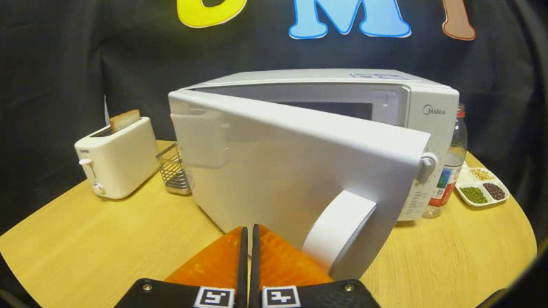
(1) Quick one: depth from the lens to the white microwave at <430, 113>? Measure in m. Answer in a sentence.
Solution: The estimated depth of the white microwave at <430, 113> from the camera is 0.213 m.
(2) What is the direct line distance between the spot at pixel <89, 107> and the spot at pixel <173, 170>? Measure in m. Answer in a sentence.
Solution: Going straight from the spot at pixel <89, 107> to the spot at pixel <173, 170> covers 0.656 m.
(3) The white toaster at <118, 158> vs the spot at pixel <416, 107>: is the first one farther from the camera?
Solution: Yes.
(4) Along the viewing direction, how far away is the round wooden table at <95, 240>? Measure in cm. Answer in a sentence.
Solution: From the lens, the round wooden table at <95, 240> is about 29.3 cm away.
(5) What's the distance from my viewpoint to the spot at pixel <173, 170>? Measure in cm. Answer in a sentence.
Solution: Along the camera's viewing axis, the spot at pixel <173, 170> is 47.5 cm out.
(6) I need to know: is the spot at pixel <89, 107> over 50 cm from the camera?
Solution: Yes.
